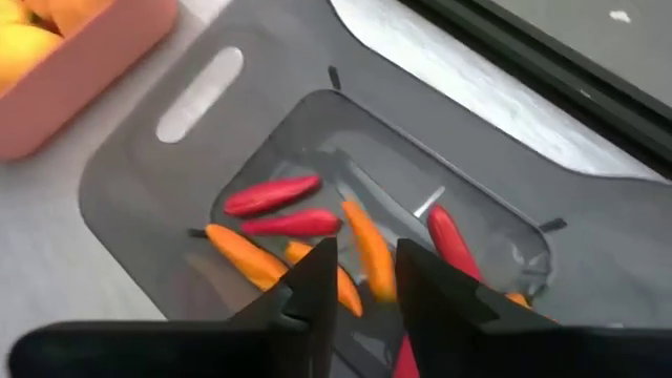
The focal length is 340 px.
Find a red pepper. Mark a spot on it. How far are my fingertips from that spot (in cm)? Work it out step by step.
Where the fingertips would meet: pixel (369, 249), depth: about 10.9 cm
Red pepper: pixel (269, 194), depth: about 19.9 cm
Forward = object depth - fingertip depth = 19.9 - 10.9 = 9.0 cm
Right of the fingertips: about -5.0 cm
Down from the fingertips: about -1.6 cm
Straight-line distance = sqrt(forward^2 + right^2 + down^2) = sqrt(9.0^2 + (-5.0)^2 + (-1.6)^2) = 10.4 cm
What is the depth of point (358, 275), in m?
0.190
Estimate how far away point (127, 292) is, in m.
0.213
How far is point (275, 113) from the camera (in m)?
0.227
